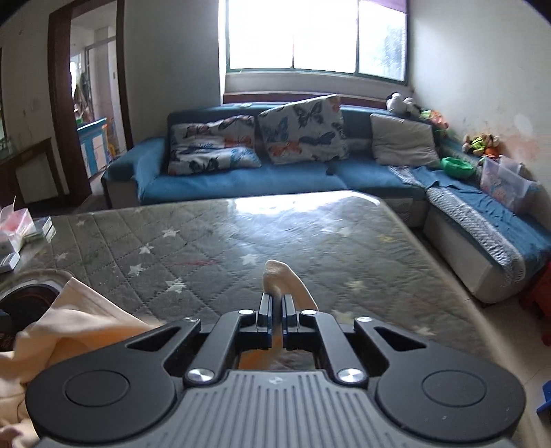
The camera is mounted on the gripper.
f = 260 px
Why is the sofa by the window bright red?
It isn't red; it's blue.
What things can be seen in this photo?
A dark table with pale fabric on it, a sofa with cushions, a window, a doorway, and black gripper parts at the bottom.
Depth-wise, the spot at (309, 87) or the spot at (246, 247): which comes first?
spot at (246, 247)
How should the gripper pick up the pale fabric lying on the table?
Pinch a raised fold of the fabric and lift it slowly so it doesn't drag other things along.
Which is closer: the blue corner sofa @ (293, 179), the point @ (282, 276)?
point @ (282, 276)
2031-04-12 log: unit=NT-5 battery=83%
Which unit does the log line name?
NT-5
Find the distance between the point @ (282, 276) and the blue corner sofa @ (293, 179). Give it in metres.
1.31
